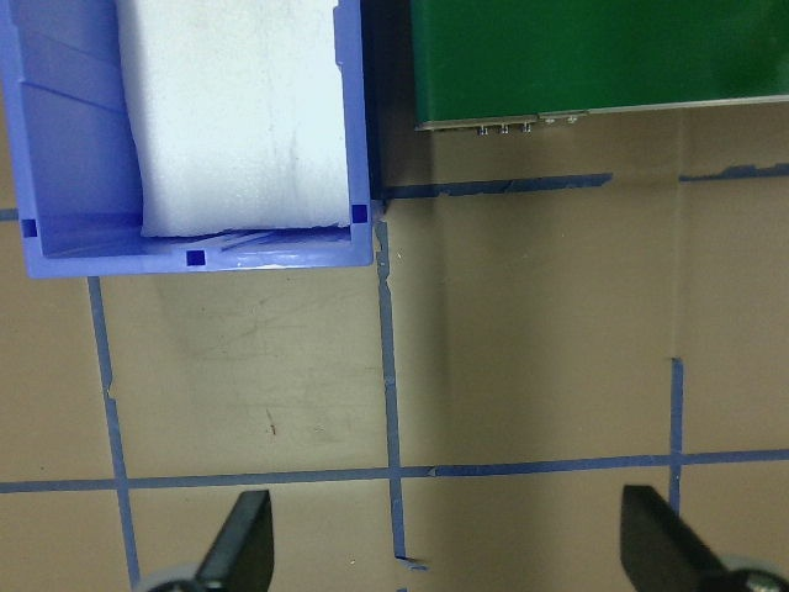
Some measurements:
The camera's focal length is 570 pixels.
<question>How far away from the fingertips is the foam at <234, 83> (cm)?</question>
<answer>35.6 cm</answer>
